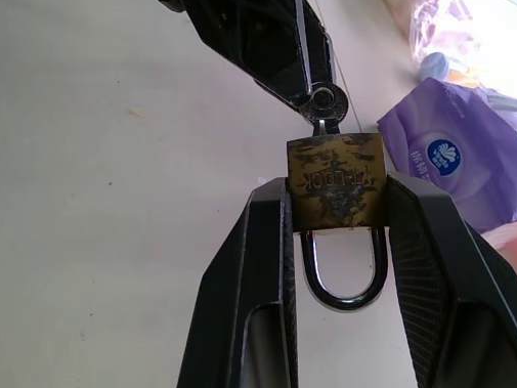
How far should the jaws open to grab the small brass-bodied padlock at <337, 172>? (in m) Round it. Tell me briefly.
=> I'd say 0.02 m.
